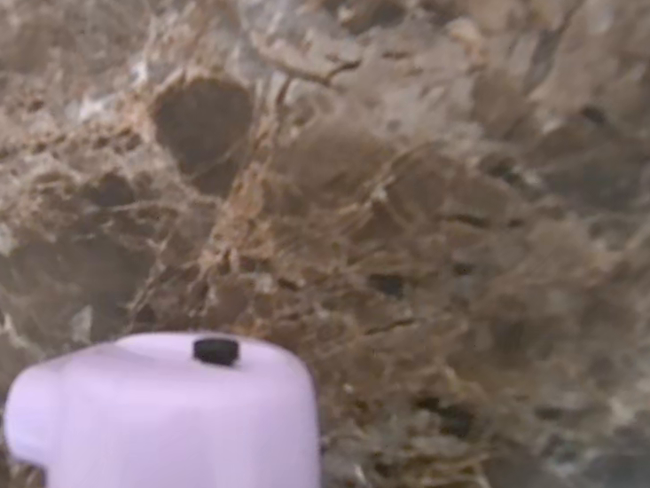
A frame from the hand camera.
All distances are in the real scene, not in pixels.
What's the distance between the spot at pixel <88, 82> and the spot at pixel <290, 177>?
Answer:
4 centimeters
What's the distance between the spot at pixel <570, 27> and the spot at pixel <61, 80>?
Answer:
7 centimeters
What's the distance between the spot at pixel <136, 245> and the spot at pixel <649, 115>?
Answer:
7 centimeters
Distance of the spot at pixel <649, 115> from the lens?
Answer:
9 centimeters
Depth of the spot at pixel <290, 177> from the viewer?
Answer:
9 centimeters
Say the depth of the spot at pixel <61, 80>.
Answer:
9 centimeters
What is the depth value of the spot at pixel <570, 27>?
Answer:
9 centimeters
